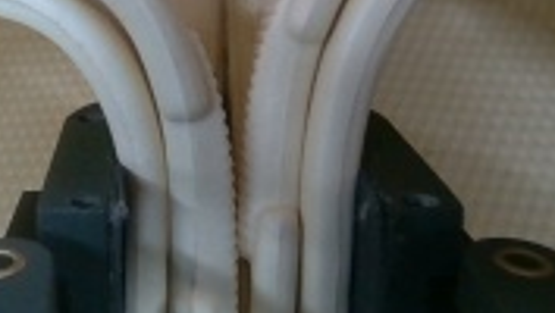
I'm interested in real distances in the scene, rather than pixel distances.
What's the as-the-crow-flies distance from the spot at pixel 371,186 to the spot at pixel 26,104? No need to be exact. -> approx. 0.10m
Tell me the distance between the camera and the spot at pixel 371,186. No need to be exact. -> approx. 0.08m
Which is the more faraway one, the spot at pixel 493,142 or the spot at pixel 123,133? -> the spot at pixel 493,142
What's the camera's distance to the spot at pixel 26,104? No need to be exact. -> approx. 0.15m
